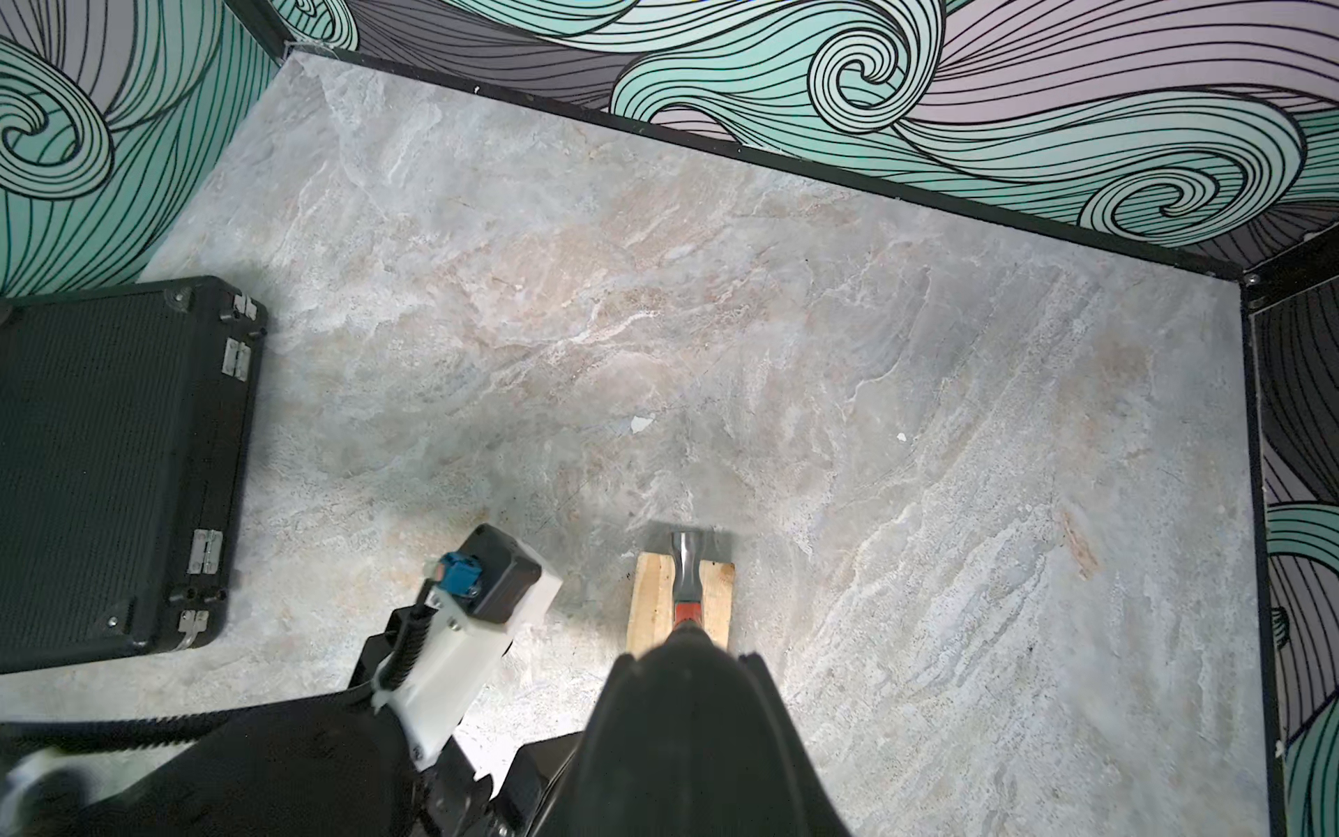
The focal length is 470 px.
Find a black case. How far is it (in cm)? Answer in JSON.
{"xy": [127, 370], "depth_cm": 40.1}
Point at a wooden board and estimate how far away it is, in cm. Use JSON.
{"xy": [653, 582], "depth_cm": 36.9}
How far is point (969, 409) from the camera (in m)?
0.458
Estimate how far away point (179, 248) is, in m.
0.507
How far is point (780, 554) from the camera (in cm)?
41.9
